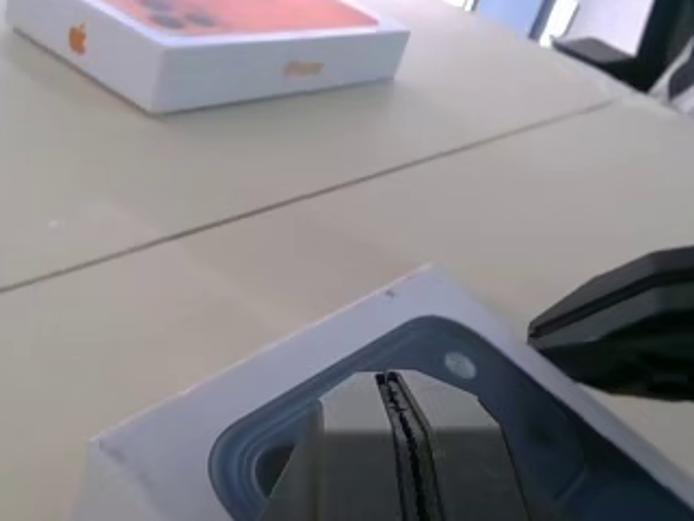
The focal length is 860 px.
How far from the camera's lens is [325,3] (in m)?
0.445

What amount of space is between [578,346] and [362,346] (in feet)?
0.164

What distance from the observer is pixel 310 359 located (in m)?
0.149

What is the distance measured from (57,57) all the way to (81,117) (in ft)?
0.181

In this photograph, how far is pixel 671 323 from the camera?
0.558 ft

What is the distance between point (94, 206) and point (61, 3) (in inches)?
4.46

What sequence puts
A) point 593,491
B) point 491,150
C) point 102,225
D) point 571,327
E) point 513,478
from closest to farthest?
point 513,478 → point 593,491 → point 571,327 → point 102,225 → point 491,150

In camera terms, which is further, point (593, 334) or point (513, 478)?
point (593, 334)

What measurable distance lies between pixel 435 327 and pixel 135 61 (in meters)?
0.194

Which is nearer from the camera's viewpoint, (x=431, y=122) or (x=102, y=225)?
(x=102, y=225)

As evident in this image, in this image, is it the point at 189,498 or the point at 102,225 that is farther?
the point at 102,225

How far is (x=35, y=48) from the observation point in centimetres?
34.5

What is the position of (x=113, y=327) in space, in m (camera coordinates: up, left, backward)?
(-0.017, 0.058, -0.209)

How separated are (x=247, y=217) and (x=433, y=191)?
9.8 cm

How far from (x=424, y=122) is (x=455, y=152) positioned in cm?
2.8

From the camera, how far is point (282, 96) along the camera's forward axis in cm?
38.2

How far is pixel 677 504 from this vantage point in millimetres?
154

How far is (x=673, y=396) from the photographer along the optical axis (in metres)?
0.177

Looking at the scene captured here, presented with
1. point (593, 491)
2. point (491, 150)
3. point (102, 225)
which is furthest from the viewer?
point (491, 150)

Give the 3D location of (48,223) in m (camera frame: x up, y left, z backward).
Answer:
(0.010, 0.084, -0.239)

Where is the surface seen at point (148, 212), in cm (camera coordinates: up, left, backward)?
(1.5, 6.1, -26.2)

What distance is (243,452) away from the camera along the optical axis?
12.7cm

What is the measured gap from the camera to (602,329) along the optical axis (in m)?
0.177
